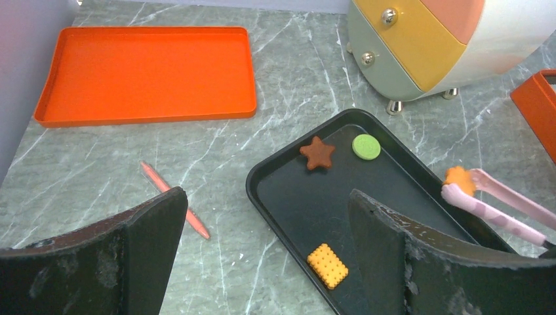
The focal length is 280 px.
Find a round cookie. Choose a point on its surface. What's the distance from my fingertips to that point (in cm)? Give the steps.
Where the fingertips would meet: at (265, 192), depth ≈ 14.9 cm
Round cookie: at (365, 146), depth ≈ 44.1 cm
Forward = object depth − fingertip depth = 44.1 − 14.9 = 29.2 cm
Right of the fingertips ≈ 14.4 cm
Down from the fingertips ≈ -3.8 cm
Straight-line distance = √(forward² + right² + down²) = √(29.2² + 14.4² + (-3.8)²) = 32.8 cm
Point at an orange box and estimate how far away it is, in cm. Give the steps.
Pixel: (136, 75)
Edge pixels: (48, 78), (251, 68)
Size in the image = √((251 − 48)² + (78 − 68)²) = 203 px
Actual size ≈ 32.5 cm
Distance from the camera = focal length × actual size ÷ size in the image = 280 × 32.5 ÷ 203 = 44.8 cm
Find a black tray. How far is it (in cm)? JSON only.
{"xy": [297, 197], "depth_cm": 39.9}
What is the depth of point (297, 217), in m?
0.39
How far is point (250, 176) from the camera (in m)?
0.38
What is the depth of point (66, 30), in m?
0.48
